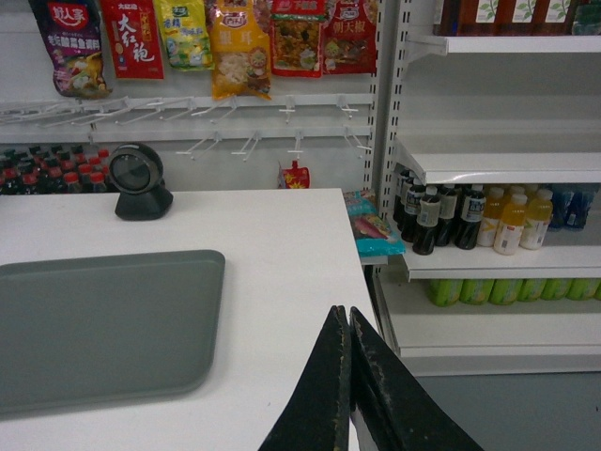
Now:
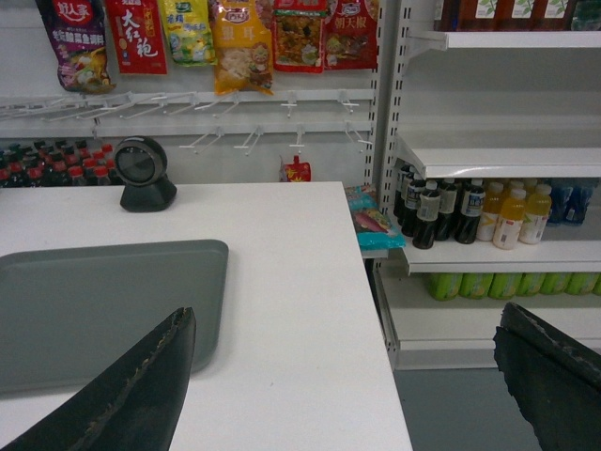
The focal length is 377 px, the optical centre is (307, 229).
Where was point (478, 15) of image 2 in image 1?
[478, 19]
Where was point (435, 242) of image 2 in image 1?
[435, 248]
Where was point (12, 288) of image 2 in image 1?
[2, 302]
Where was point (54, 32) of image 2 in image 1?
[50, 37]
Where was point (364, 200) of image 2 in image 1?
[364, 205]
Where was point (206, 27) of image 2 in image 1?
[203, 32]
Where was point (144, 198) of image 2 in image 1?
[139, 206]
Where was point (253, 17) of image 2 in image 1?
[250, 21]
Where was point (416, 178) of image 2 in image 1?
[416, 183]
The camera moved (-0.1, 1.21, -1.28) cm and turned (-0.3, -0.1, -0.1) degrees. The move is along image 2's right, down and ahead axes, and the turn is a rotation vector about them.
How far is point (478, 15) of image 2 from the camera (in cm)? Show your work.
In image 1: (478, 19)
Lens distortion: small
Corrected for the turn = (478, 19) rotated by (0.3, 0.1, 0.1) degrees = (480, 17)
Shift in x = 480 - 478 = 2 px, too small to triangulate
Depth by eye ≈ 88.5 cm
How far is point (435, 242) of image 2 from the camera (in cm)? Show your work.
In image 1: (435, 248)
Lens distortion: small
Corrected for the turn = (435, 248) rotated by (0.3, 0.1, 0.1) degrees = (436, 246)
Shift in y = 246 - 242 = 4 px, too small to triangulate
Depth by eye ≈ 116.0 cm
